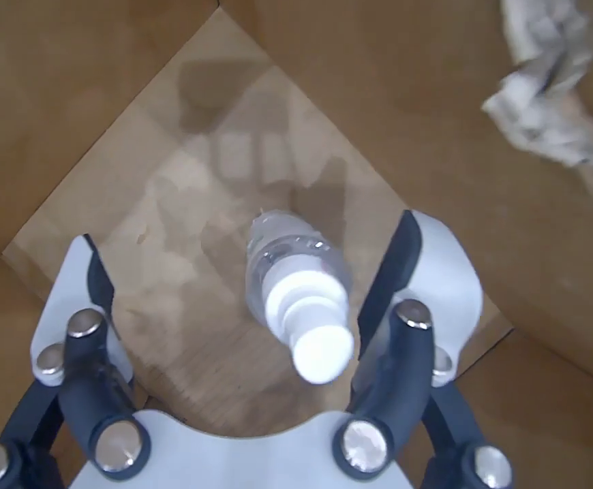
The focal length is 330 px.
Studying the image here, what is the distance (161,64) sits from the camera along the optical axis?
0.198 meters

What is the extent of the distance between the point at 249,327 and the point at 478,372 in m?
0.163

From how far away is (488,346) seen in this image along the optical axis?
258 millimetres

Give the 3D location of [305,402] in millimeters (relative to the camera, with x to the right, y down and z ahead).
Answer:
(3, 118, 257)

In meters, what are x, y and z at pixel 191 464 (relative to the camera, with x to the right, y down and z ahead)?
(-0.020, 0.042, 0.065)

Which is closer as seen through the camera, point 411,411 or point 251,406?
point 411,411

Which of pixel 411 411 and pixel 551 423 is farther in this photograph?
pixel 551 423

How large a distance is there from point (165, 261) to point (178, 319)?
0.042 m

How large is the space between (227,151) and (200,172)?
0.024 meters

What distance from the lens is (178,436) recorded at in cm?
6.7

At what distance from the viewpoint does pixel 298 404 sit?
0.256m

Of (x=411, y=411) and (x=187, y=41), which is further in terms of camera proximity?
(x=187, y=41)

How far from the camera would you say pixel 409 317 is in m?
0.084

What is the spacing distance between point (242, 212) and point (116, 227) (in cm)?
8.9

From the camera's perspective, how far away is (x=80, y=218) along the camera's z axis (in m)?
0.214

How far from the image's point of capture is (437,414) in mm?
90

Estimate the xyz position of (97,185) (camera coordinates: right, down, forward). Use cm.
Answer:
(-14.0, -3.7, 21.1)

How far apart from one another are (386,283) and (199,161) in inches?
6.35

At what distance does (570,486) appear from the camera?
168 millimetres

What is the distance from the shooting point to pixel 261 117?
21.8cm

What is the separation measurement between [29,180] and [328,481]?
212 millimetres
